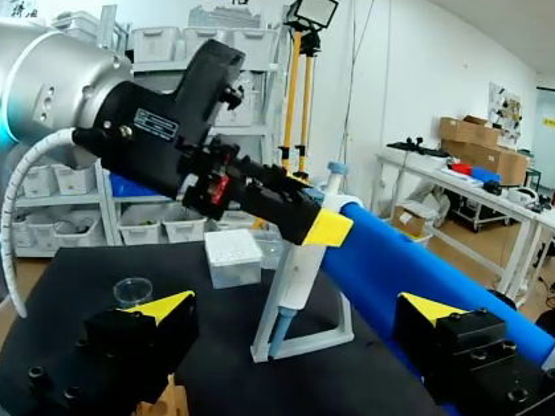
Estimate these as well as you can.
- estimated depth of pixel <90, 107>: 0.139 m
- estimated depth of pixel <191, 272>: 0.585 m
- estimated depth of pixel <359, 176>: 2.742 m
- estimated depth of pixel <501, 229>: 2.596 m
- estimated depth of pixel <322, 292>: 0.538 m
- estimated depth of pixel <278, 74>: 1.645 m
